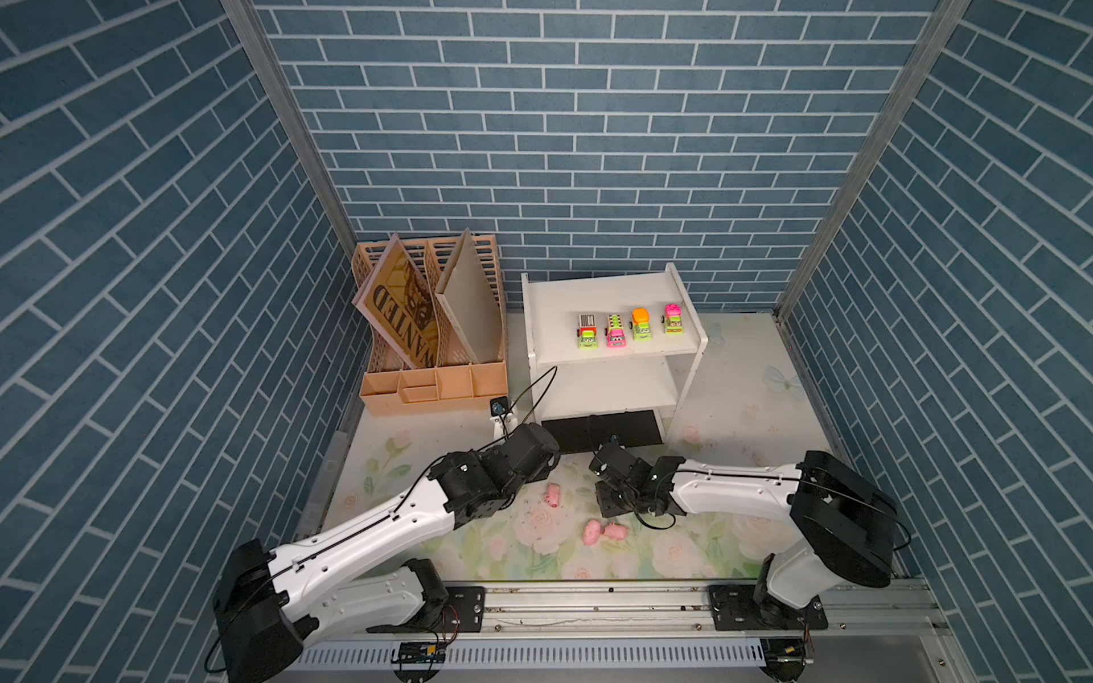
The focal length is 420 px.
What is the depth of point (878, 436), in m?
0.90
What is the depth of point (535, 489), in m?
0.90
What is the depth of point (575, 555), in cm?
81.5
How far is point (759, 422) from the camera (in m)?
1.01
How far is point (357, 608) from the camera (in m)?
0.53
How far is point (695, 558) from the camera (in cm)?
81.5
